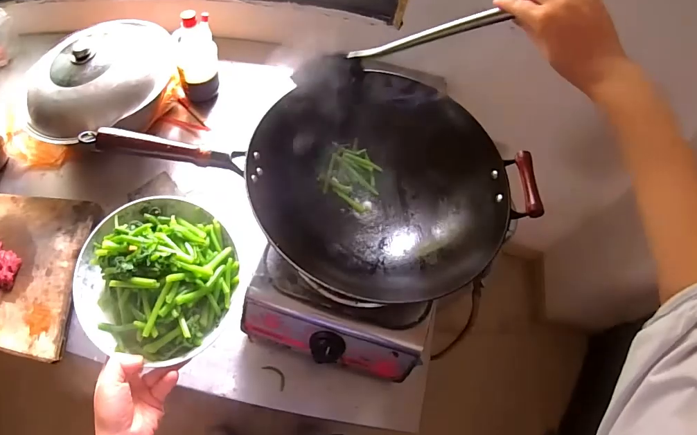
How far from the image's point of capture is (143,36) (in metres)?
0.692

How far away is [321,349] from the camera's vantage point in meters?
0.595

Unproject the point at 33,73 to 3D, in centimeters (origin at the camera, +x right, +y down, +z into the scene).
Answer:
(-62.9, -32.7, 66.3)

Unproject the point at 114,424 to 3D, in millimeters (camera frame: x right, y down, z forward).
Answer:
(-223, 197, 327)

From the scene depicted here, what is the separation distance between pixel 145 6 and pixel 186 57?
281 millimetres

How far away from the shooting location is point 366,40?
34.99 inches

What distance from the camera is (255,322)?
2.008 ft

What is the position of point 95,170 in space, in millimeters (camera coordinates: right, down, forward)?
(-500, -108, 740)

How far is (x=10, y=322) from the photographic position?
0.553m

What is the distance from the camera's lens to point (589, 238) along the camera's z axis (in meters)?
1.580

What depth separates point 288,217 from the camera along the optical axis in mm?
532

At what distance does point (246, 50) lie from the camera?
2.948ft

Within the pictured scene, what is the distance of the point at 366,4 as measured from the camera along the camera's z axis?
2.763ft
